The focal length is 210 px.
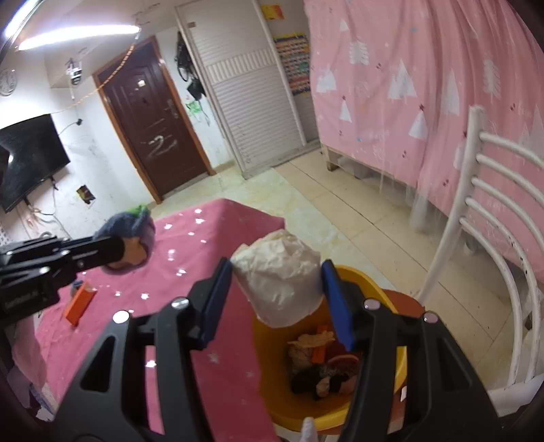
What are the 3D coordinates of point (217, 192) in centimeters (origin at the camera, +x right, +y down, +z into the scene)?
(-61.0, -22.8, 212.5)

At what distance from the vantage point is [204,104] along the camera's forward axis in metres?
2.087

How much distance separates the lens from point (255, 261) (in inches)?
4.19

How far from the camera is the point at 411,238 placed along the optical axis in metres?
0.971

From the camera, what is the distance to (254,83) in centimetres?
166.5

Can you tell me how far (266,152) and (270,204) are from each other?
2.293 ft

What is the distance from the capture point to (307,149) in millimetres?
2172

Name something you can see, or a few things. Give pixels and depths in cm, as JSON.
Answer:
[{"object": "table", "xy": [211, 245], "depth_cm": 25.2}, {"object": "bin", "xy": [367, 281], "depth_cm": 25.6}, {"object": "paper wad", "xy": [279, 282], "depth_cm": 9.8}, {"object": "sock", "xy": [127, 234], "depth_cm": 11.9}]

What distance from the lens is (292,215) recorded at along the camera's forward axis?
4.777 feet

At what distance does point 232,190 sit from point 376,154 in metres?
1.400

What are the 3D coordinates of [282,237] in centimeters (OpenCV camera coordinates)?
(0.4, 1.3, 12.0)

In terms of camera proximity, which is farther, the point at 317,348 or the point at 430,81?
the point at 430,81

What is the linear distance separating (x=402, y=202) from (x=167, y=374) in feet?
4.309

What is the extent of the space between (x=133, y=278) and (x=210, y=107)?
1865 mm

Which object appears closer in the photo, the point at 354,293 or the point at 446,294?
the point at 354,293

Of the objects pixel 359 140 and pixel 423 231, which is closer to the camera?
pixel 423 231

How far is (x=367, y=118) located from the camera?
41.49 inches

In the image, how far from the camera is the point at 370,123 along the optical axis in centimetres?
104.6
